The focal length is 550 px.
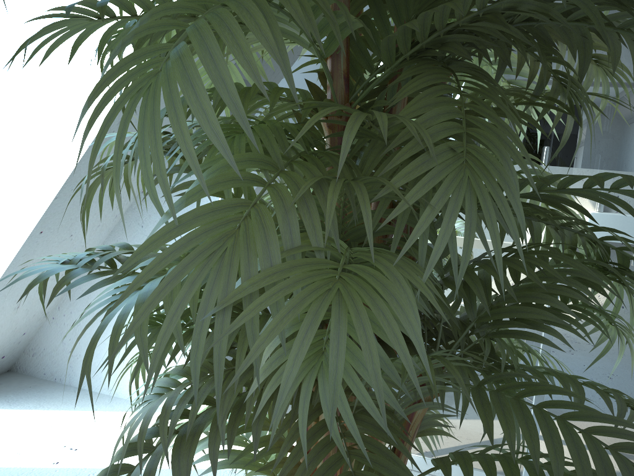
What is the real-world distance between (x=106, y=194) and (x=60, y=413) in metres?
0.89

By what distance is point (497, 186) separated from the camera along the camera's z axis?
0.43m

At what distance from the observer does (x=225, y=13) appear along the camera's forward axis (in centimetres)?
40

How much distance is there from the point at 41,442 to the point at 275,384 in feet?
5.96

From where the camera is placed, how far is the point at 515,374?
614 mm

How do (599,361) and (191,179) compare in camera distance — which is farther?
(599,361)

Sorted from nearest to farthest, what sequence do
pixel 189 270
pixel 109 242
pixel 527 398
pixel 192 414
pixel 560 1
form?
pixel 189 270 → pixel 192 414 → pixel 560 1 → pixel 527 398 → pixel 109 242

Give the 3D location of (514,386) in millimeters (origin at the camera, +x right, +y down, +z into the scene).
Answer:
(214, 160, 594)

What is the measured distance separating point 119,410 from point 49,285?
1.90ft

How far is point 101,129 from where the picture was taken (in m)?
0.40

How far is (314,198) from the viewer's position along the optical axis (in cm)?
52

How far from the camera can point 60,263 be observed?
0.71 metres

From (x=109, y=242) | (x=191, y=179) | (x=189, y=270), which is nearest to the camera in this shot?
(x=189, y=270)

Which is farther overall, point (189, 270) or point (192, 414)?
point (192, 414)

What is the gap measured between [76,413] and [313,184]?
2120 mm

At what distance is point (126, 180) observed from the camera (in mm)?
824

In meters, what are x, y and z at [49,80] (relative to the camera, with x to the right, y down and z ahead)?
(-0.86, -0.51, 1.77)

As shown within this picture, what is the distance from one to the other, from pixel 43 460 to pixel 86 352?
1669mm

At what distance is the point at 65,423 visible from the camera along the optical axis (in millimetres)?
2086

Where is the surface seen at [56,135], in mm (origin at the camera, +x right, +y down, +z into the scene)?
(-846, -332, 1780)

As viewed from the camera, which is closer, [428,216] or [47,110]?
[428,216]

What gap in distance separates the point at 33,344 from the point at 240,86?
2299mm

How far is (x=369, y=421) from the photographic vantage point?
24.7 inches
